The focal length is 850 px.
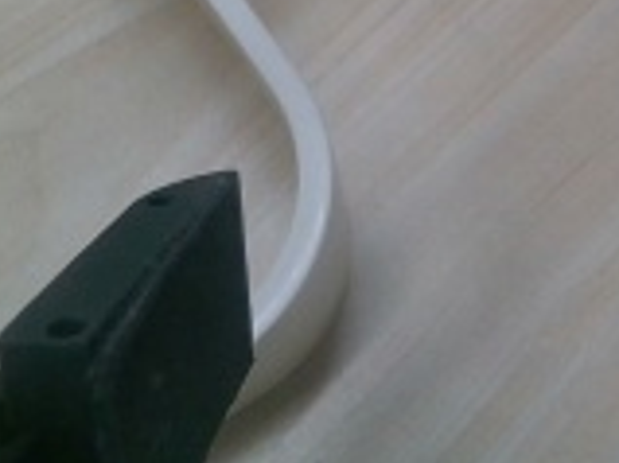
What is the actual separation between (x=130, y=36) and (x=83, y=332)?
0.14 metres

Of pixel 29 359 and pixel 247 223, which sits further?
pixel 247 223

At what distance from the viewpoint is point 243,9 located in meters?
0.16

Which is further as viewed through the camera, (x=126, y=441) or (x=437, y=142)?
(x=437, y=142)

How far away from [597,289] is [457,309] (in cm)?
3.0

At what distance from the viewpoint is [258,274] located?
178 millimetres

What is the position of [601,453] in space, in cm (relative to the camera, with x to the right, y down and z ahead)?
(5.7, 4.4, 16.2)

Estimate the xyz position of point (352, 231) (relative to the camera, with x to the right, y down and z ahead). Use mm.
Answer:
(10, 0, 179)

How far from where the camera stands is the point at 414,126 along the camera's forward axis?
0.19m

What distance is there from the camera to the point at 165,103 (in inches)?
7.58

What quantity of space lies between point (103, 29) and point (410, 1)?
0.07m

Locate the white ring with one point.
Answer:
[270,122]

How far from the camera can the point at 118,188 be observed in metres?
0.19

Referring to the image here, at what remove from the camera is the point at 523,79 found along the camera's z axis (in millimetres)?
188

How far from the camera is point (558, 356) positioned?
16.8cm

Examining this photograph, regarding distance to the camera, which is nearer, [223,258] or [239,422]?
[223,258]

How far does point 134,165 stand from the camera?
18.8 centimetres

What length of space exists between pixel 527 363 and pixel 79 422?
4.60 inches
